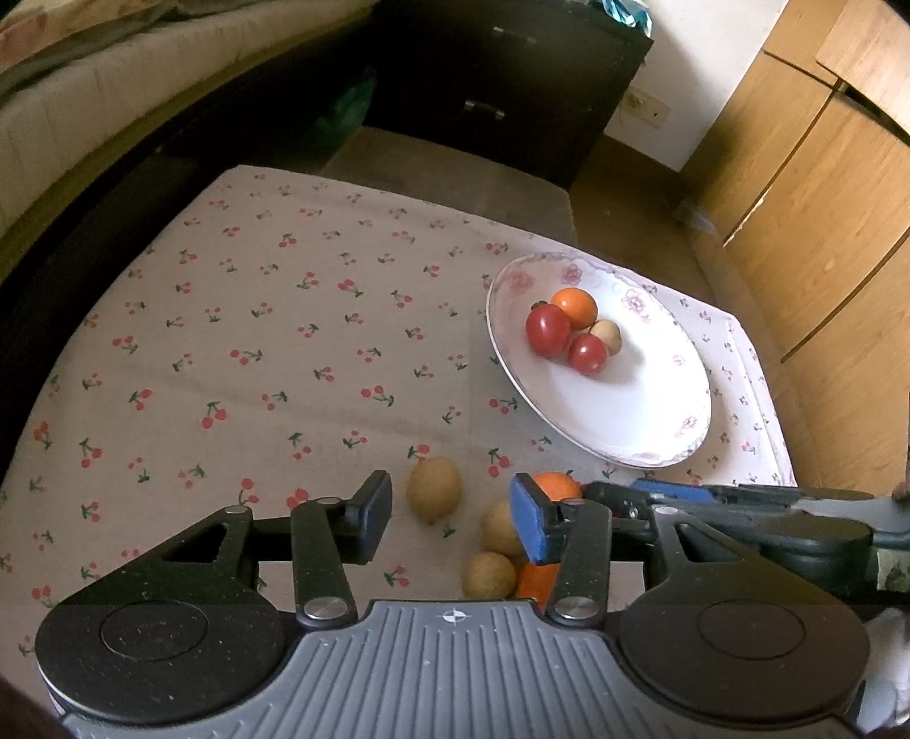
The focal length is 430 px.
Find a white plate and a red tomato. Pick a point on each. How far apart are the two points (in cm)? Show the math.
White plate: at (642, 414), depth ≈ 29.4 cm
Red tomato: at (589, 355), depth ≈ 28.1 cm
Difference across the image ≈ 6.3 cm
Depth difference = 29.4 - 28.1 = 1.3 cm
Distance = √(difference across the image² + depth difference²) = √(6.3² + 1.3²) = 6.4 cm
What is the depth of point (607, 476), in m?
0.26
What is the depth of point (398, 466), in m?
0.23
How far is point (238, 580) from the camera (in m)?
0.06
